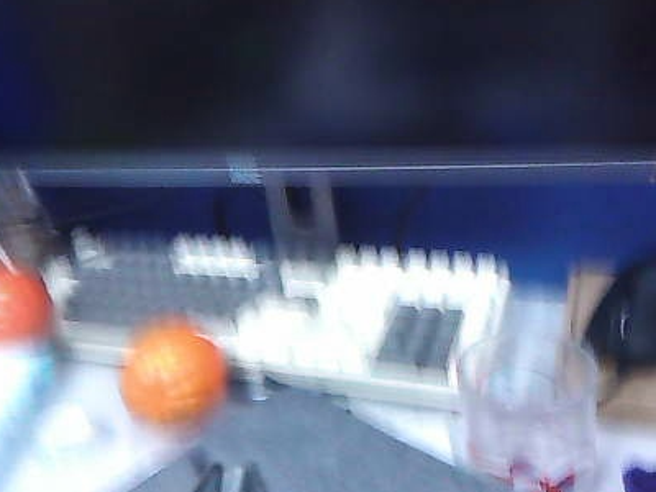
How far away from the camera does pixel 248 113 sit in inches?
21.21

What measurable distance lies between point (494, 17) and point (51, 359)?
0.451m

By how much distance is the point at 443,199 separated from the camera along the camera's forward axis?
0.659 metres

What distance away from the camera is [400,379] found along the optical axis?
53.4 cm

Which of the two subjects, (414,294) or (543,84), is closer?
(543,84)

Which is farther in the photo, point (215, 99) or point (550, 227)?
point (550, 227)

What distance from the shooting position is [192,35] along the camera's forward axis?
1.713 ft

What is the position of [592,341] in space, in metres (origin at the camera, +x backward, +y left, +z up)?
(-0.534, -0.184, -0.066)

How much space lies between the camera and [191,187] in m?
0.760

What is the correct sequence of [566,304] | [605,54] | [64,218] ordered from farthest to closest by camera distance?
[64,218], [566,304], [605,54]

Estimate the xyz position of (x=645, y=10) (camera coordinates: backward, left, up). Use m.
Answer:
(-0.430, -0.183, 0.136)

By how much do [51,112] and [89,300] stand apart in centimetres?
18.0

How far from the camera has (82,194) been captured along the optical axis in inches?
31.72

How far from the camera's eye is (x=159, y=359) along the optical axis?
1.759 ft

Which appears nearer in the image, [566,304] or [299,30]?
[299,30]

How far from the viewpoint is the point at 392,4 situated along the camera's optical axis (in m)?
0.470

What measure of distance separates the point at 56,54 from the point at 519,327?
0.425m

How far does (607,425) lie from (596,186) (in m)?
0.195

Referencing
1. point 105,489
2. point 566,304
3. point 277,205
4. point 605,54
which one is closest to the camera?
point 605,54

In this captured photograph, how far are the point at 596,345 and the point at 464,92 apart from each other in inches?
7.83

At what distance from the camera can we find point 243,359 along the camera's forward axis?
0.577 metres

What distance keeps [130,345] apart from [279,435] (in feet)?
0.471

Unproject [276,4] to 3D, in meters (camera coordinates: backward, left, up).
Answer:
(-0.493, 0.035, 0.164)
